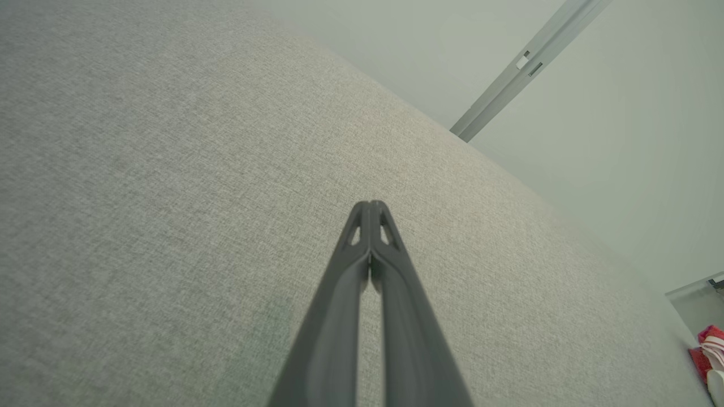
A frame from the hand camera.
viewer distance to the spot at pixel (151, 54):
20 cm
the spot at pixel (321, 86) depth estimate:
29 cm
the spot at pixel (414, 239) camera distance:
21 cm
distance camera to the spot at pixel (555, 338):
23 cm
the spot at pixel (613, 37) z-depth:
56 cm
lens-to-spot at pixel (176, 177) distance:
15 cm
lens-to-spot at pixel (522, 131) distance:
72 cm
